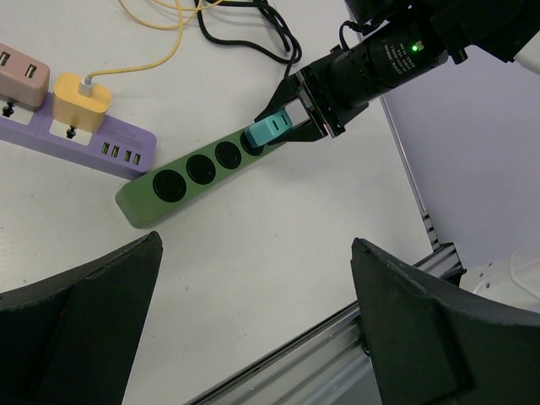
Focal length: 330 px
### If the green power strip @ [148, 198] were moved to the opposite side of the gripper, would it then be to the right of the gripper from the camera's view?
Yes

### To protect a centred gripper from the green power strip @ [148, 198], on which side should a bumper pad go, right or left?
Left

